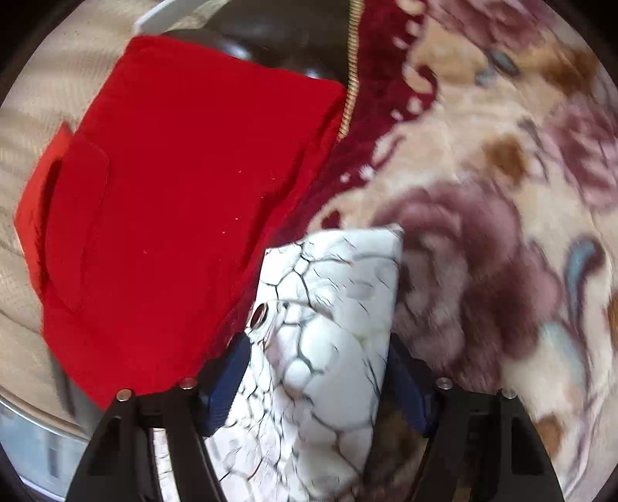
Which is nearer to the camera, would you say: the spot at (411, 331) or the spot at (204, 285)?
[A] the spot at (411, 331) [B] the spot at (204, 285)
A
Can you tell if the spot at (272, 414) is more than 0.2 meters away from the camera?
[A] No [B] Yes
A
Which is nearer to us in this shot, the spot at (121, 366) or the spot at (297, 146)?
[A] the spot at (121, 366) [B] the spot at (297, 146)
B
